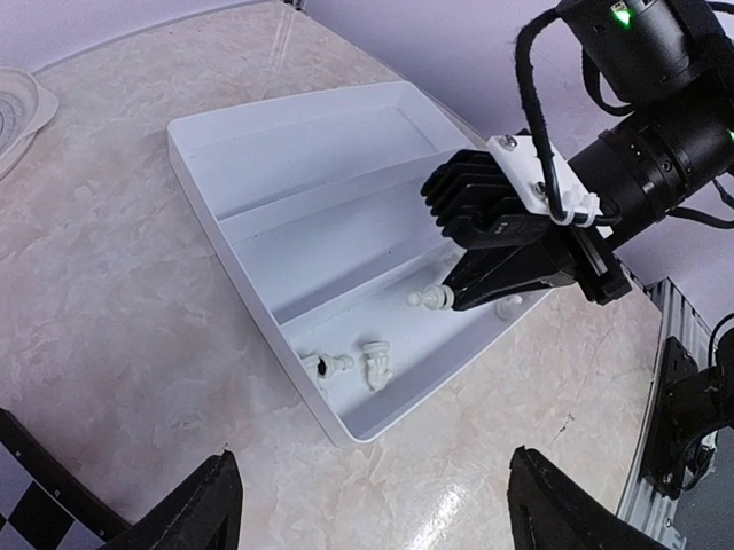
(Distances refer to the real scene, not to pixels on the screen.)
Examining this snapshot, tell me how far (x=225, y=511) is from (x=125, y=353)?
6.68 inches

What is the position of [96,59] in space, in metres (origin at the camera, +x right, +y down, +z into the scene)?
(-0.295, -0.236, 0.327)

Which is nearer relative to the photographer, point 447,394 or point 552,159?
point 552,159

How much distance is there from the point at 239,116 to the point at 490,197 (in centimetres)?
25.9

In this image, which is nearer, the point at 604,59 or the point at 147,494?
the point at 604,59

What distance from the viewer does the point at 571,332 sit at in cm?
34.8

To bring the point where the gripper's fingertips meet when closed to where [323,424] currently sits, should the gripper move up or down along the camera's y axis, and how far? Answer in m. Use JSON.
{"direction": "down", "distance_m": 0.037}

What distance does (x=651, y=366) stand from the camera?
371 millimetres

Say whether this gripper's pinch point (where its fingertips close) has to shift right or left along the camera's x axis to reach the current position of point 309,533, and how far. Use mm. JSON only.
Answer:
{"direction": "left", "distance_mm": 35}

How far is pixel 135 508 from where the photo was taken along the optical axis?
6.72 inches

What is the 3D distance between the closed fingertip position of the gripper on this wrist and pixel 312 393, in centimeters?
13.2

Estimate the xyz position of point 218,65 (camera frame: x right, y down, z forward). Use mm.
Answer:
(-162, -227, 378)

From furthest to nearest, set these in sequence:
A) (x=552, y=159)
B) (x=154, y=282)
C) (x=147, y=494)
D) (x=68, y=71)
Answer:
(x=68, y=71)
(x=154, y=282)
(x=147, y=494)
(x=552, y=159)

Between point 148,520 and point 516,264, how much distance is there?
194mm

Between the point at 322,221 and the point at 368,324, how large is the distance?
90mm

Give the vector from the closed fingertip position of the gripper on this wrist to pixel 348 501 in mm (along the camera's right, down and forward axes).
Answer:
(-13, 83, 120)

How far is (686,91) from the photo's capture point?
14.1 centimetres

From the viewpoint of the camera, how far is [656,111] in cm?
15.6

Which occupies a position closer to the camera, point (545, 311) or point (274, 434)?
point (274, 434)

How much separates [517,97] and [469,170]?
416 mm

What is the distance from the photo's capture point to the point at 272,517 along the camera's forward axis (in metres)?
0.196

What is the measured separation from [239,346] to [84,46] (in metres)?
0.428

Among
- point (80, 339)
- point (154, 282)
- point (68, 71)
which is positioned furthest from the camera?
point (68, 71)

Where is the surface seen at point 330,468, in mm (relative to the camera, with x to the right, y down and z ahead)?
(-22, 114, 222)

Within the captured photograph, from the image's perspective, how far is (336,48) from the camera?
47.0 centimetres

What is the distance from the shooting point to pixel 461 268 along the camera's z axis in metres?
0.239

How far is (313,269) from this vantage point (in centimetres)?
28.8
